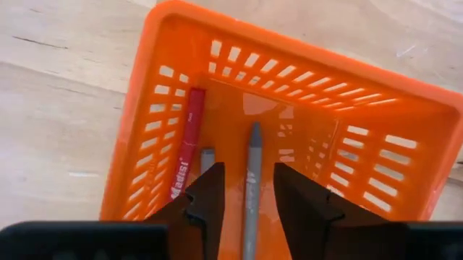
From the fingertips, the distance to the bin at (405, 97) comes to 6.7 centimeters.
